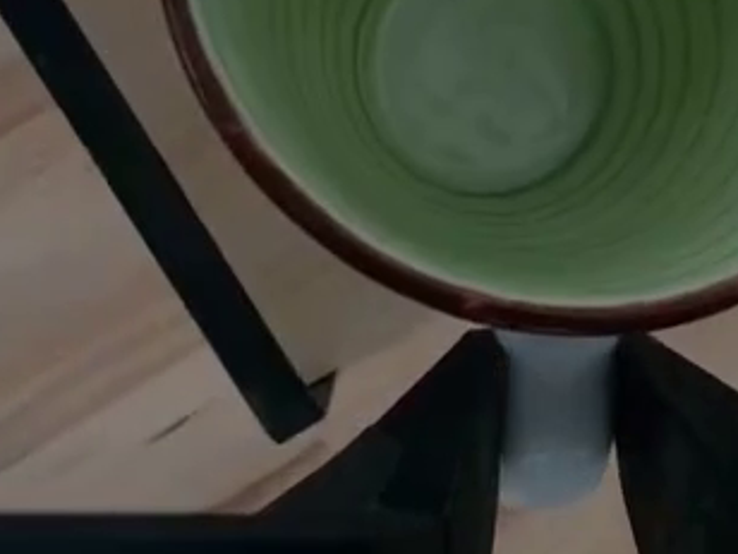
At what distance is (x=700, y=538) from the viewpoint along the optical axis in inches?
2.76

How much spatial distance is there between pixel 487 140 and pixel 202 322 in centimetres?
6.4

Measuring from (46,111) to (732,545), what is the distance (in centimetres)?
32.5

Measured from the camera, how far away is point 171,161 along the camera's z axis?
18.4 centimetres

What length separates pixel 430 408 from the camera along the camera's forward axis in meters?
0.081

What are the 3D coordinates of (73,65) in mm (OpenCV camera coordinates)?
(-53, -39, 151)

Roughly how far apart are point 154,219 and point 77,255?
0.200 meters

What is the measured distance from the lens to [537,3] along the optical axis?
0.444 ft

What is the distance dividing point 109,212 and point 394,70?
222 millimetres

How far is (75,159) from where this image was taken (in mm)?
334

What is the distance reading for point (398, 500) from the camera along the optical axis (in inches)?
2.51

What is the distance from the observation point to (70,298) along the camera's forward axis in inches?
13.37

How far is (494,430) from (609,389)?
0.80 inches

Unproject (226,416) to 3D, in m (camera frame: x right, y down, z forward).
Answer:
(-0.058, 0.058, 0.341)

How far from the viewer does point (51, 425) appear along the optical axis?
0.345 metres

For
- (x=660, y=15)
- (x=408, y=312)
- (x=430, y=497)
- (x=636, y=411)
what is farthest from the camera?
(x=408, y=312)

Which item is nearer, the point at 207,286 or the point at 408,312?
the point at 207,286

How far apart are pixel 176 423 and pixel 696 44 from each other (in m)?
0.282

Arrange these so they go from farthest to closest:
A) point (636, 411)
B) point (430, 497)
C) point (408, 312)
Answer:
point (408, 312), point (636, 411), point (430, 497)

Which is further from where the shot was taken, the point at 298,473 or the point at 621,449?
the point at 298,473

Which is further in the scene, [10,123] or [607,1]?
[10,123]

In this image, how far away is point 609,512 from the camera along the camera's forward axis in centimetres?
33.6

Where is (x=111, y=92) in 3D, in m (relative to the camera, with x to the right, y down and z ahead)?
(-0.047, -0.034, 0.151)
